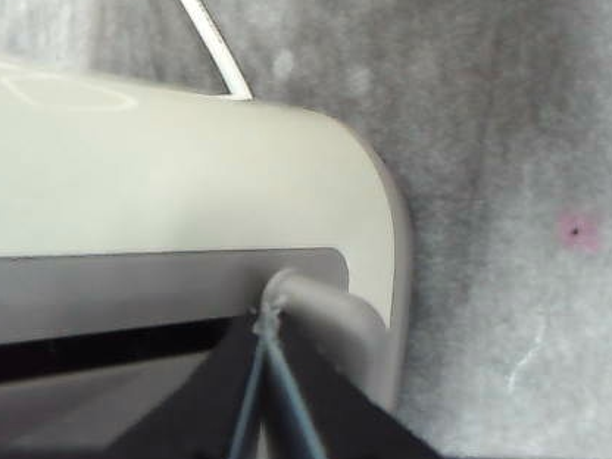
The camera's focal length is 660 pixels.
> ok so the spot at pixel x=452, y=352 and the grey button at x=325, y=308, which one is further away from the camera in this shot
the spot at pixel x=452, y=352
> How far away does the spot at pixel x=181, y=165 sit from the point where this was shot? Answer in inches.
5.3 in
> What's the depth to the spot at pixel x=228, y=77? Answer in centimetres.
25.6 cm
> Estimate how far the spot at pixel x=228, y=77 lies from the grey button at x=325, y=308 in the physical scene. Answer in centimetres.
14.3 cm
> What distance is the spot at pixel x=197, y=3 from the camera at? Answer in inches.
10.6 in
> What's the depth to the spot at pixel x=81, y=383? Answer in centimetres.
11.7 cm
